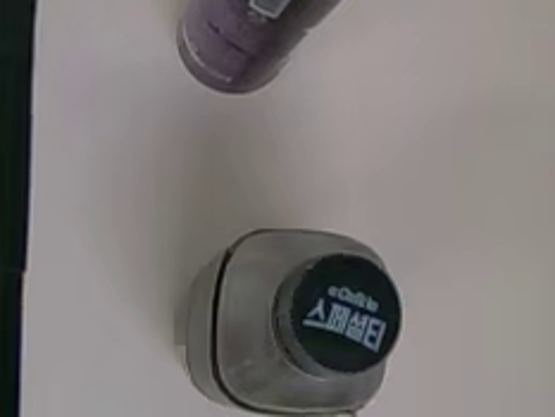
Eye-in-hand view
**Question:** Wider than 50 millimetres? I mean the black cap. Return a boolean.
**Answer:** false

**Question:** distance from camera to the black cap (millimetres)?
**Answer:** 300 millimetres

